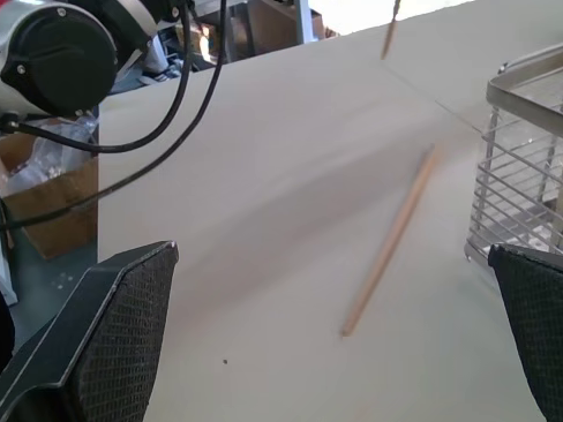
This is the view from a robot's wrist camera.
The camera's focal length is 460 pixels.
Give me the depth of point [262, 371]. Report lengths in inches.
11.3 inches
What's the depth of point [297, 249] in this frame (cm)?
36.8 centimeters
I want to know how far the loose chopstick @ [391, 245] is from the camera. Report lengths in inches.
14.1 inches
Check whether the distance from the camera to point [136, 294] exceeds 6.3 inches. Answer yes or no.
no
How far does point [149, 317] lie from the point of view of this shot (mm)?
83 millimeters
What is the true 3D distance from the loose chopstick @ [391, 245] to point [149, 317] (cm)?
29.5 centimeters
